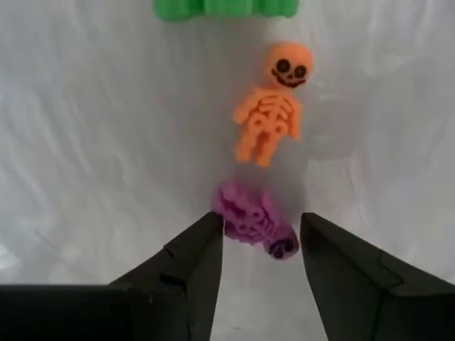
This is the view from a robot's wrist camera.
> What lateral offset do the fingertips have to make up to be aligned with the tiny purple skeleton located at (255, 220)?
0.003 m to the left.
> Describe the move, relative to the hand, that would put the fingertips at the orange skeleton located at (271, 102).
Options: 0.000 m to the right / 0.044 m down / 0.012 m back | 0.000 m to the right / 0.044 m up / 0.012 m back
0.000 m to the right / 0.044 m up / 0.012 m back
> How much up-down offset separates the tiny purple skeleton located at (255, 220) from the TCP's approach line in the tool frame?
0.007 m up.
